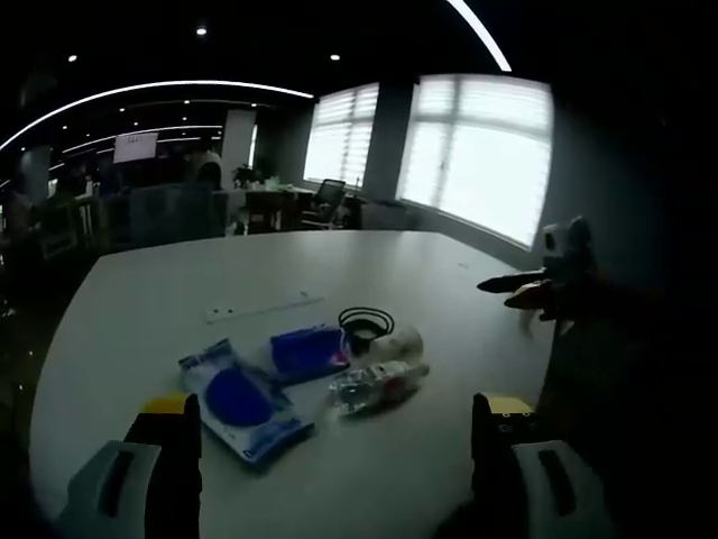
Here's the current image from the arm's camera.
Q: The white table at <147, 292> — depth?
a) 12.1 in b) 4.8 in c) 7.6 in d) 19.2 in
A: d) 19.2 in
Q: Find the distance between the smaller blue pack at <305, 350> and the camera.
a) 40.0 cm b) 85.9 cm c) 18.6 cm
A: a) 40.0 cm
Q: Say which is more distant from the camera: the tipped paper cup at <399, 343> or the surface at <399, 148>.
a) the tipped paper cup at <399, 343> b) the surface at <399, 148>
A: b) the surface at <399, 148>
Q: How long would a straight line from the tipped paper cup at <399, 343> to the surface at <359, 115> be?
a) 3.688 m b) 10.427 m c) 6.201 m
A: a) 3.688 m
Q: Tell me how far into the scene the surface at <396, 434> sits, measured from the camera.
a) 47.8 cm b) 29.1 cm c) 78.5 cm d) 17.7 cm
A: b) 29.1 cm
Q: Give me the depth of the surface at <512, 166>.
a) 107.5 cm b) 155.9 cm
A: b) 155.9 cm
